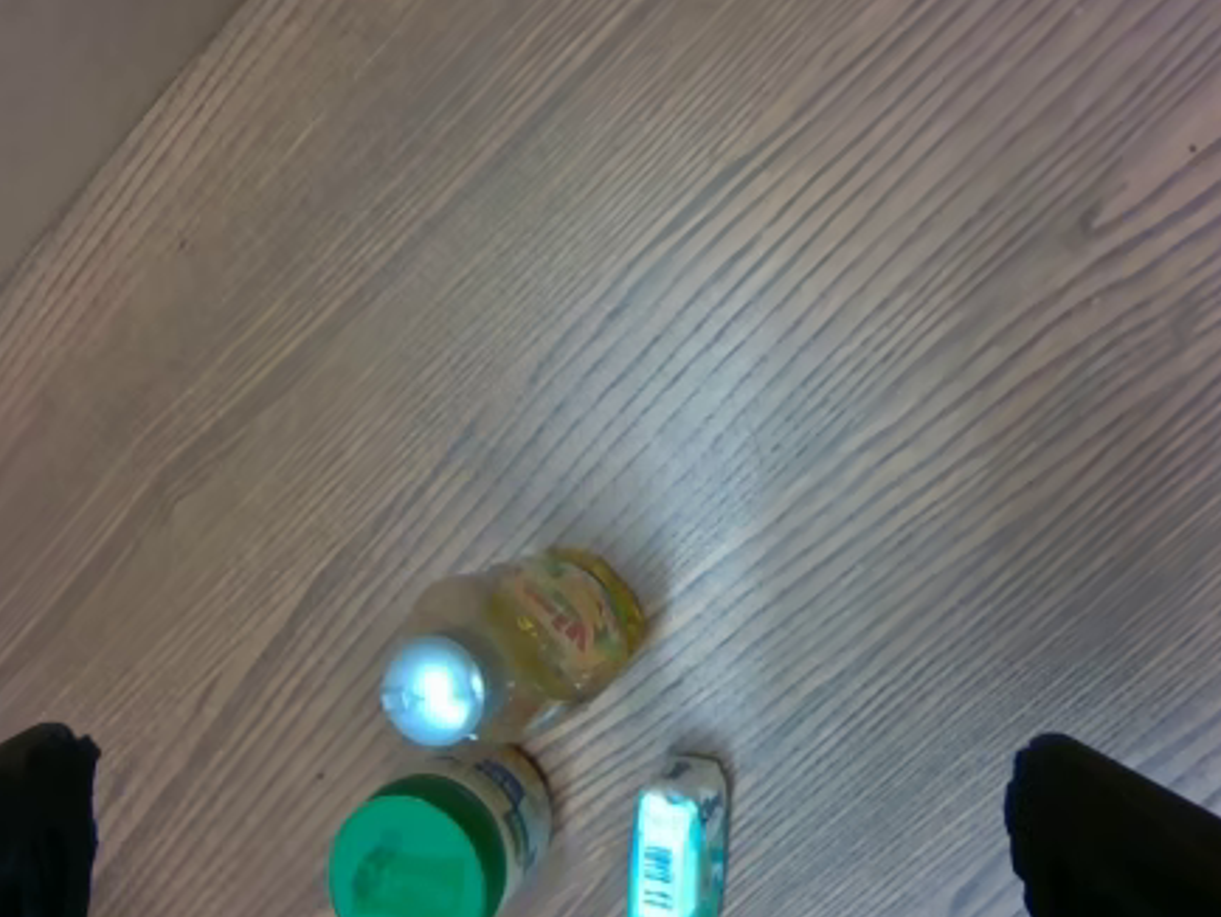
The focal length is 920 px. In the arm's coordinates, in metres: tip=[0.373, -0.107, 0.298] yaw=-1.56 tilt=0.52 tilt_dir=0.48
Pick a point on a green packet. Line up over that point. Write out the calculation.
Green packet: at (679, 828)
Spot straight below the gripper: (758, 550)
Error right in the image ≈ -0.026 m
Error up in the image ≈ -0.102 m
Image right, in the arm's axes = (cos(yaw), sin(yaw)) = (cos(-1.56), sin(-1.56)) = (0.011, -1.000)
Image up, in the arm's axes = (-sin(yaw), cos(yaw)) = (1.000, 0.011)
Move = error right × image right + error up × image up = -0.026 × (0.011, -1.000) + (-0.102) × (1.000, 0.011) = (-0.102, 0.025) m
Goal = tip + move = (0.373, -0.107) + (-0.102, 0.025) = (0.271, -0.082) m
Distance to move = √((-0.102)² + 0.025²) = 0.105 m
Lined up to begin with (within 0.02 m)? 0.105 ≥ 0.02, so no
